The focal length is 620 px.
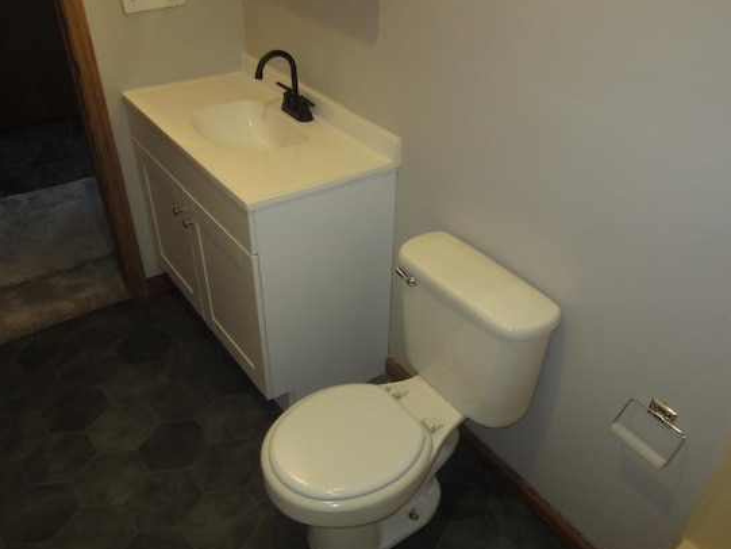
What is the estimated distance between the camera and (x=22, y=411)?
2.01m

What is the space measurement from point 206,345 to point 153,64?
98cm

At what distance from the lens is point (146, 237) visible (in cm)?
237

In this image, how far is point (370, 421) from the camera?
1.46m

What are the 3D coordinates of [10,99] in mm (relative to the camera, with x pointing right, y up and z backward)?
(-1995, 983, -3558)

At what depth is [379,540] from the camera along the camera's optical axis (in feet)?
5.35

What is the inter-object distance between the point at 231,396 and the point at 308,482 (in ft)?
2.66

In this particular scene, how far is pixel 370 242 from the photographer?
5.93 ft

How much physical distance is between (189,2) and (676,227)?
5.52 feet

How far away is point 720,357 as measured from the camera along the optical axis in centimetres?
113

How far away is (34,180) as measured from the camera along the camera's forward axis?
10.5 ft

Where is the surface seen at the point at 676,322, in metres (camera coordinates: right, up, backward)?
(0.60, -0.09, -1.18)

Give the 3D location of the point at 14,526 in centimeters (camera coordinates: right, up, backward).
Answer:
(-94, -68, -170)

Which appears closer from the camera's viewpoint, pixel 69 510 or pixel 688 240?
pixel 688 240

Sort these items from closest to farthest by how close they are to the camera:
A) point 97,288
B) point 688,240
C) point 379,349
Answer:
1. point 688,240
2. point 379,349
3. point 97,288

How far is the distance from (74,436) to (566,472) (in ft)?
4.80

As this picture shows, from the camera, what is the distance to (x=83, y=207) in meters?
2.97

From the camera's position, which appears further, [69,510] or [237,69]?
[237,69]

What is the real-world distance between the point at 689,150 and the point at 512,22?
447mm

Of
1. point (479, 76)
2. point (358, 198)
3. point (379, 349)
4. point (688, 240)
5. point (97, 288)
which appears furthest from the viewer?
point (97, 288)

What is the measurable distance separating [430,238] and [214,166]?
60 centimetres

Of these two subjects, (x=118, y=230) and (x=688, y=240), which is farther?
(x=118, y=230)

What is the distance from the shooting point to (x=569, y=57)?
3.85 ft
